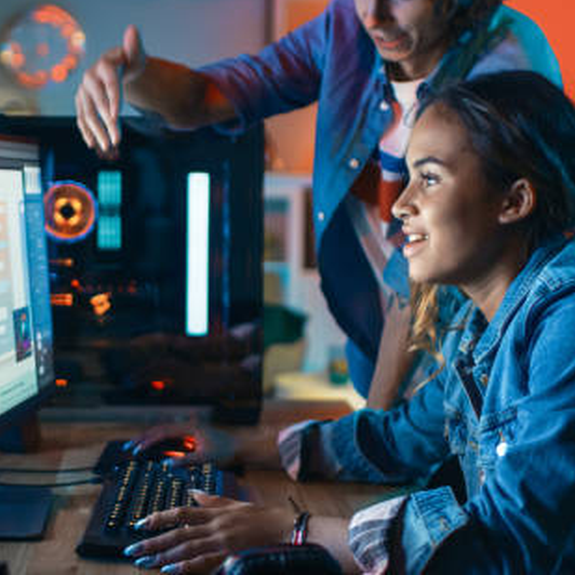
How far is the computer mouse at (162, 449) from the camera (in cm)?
109.8
